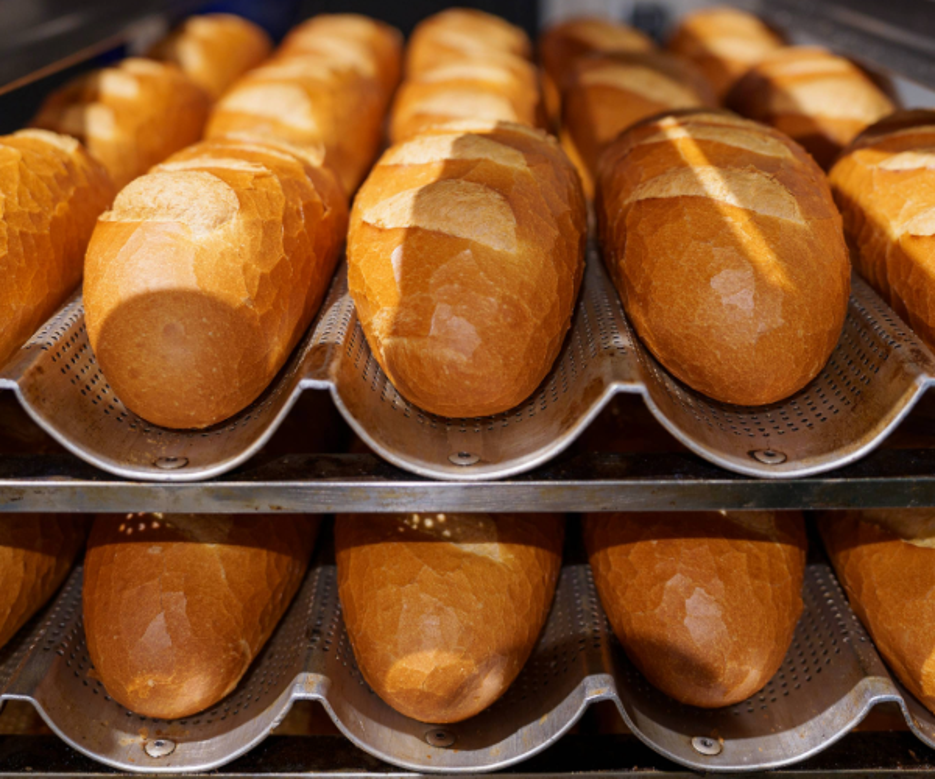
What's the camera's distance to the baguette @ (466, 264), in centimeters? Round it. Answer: about 46 cm
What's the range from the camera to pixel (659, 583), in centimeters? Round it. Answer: about 50 cm
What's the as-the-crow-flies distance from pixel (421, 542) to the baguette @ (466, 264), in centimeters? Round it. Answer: about 14 cm
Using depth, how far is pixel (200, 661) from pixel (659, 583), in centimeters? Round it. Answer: about 21 cm
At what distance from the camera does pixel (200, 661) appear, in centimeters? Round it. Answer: about 49 cm
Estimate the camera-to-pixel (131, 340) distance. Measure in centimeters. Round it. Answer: about 45 cm
